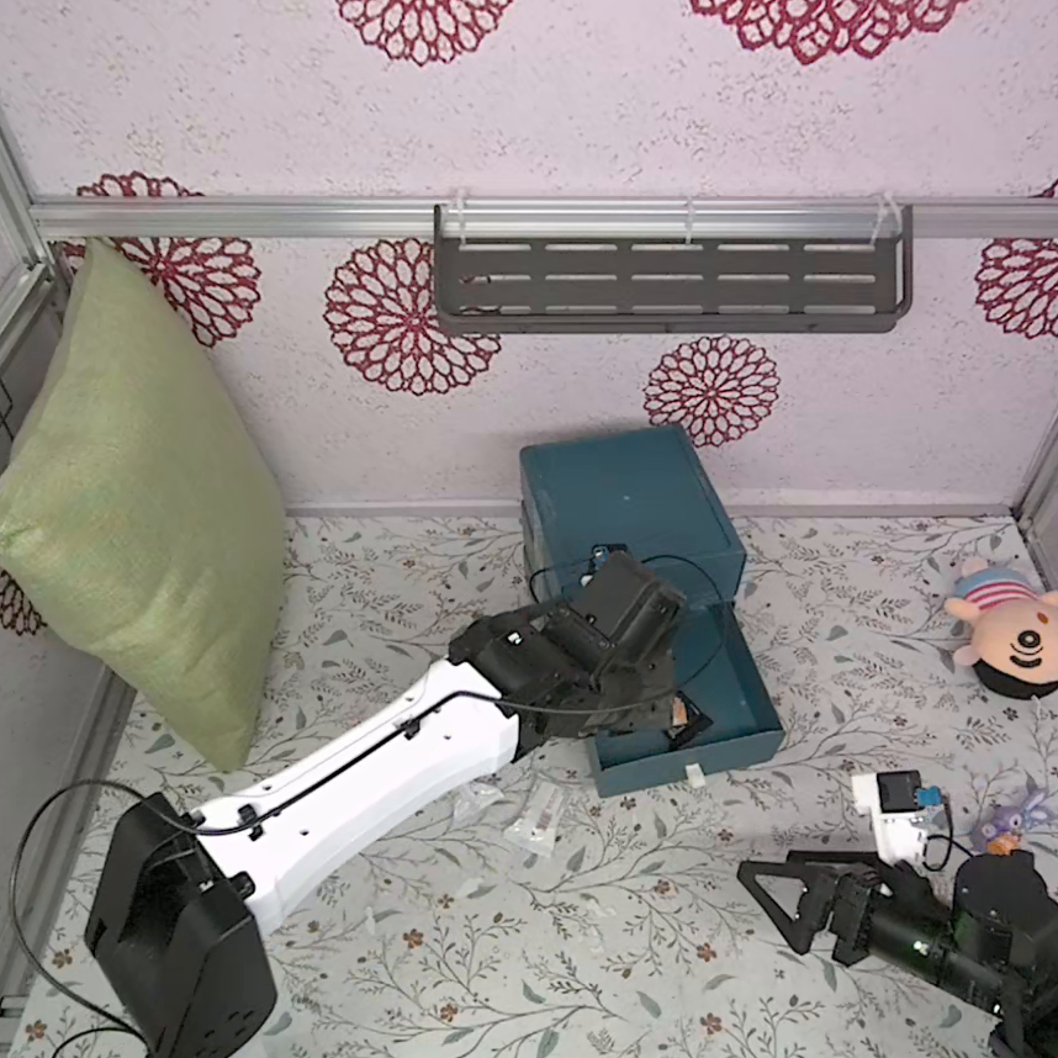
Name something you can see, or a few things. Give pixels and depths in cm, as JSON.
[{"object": "cartoon boy plush head", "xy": [1026, 644], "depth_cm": 99.7}]
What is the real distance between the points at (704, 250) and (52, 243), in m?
0.684
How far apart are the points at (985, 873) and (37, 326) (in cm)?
99.3
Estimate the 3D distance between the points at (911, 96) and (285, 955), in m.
1.017
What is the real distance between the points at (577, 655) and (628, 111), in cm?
58.8
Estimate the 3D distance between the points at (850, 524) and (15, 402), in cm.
98.8
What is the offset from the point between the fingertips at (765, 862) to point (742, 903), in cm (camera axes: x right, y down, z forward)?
0.9, 7.8, 13.4
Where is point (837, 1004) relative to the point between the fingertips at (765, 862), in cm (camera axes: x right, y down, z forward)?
8.3, 15.0, 7.0
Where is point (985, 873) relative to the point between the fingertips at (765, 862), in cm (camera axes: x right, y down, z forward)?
11.2, -3.7, -15.7
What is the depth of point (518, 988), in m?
0.852
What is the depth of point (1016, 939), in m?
0.589
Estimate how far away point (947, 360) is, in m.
1.124
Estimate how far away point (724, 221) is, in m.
0.946
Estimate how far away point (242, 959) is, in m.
0.446
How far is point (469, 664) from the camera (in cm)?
55.4
